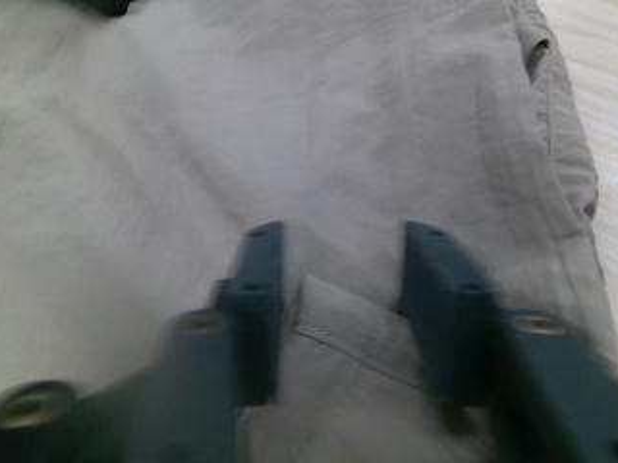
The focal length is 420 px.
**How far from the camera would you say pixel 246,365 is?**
Roughly 0.076 m from the viewpoint.

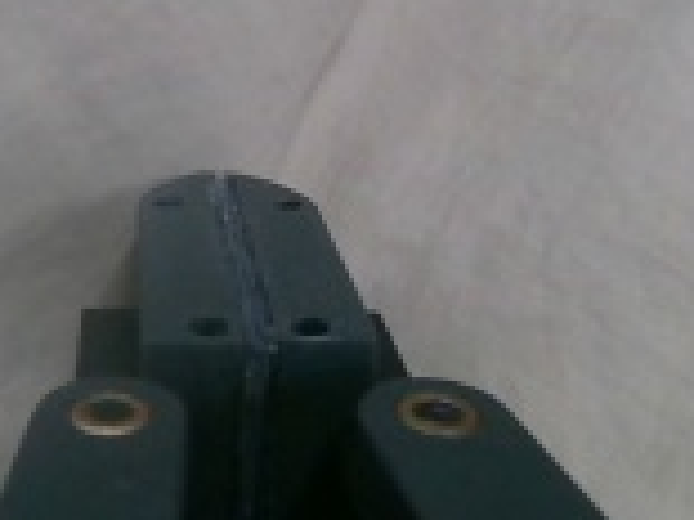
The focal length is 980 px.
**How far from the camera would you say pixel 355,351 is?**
Roughly 0.080 m from the viewpoint.

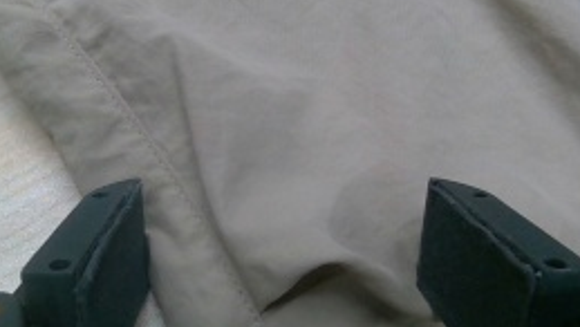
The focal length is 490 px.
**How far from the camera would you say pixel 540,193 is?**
Roughly 0.131 m from the viewpoint.

